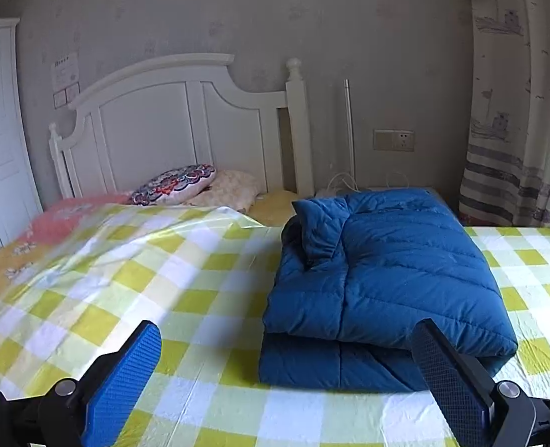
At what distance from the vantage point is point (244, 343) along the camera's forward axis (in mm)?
362

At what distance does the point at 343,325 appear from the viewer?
9.71 inches

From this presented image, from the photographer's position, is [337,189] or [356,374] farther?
[337,189]

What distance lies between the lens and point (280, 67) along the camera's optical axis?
114.2 centimetres

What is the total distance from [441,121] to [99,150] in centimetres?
165.8

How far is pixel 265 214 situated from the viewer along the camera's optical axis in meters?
1.099

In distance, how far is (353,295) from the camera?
253mm

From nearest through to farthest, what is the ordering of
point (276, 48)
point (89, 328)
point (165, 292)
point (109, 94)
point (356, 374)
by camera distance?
point (356, 374) < point (89, 328) < point (165, 292) < point (276, 48) < point (109, 94)

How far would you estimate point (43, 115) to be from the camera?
149.6 cm

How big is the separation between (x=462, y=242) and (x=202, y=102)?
3.928 feet

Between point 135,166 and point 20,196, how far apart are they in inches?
42.79

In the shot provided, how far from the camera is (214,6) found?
1.083 m

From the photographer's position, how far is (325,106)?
1.168 m

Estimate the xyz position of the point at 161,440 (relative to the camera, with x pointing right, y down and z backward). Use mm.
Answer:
(-116, 213, -238)

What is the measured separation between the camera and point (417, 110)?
3.562 feet

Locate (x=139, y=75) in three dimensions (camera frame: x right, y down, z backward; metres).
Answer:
(-0.635, -0.700, -1.242)

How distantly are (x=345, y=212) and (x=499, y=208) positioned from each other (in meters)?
0.755

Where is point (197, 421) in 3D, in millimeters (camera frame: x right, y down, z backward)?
(-80, 198, -262)

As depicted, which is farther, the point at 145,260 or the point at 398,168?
the point at 398,168

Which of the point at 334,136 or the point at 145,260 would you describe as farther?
the point at 334,136

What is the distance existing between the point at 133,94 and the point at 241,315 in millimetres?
1319

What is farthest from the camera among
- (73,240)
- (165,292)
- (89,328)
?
(73,240)

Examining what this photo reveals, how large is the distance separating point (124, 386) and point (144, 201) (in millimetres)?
1090
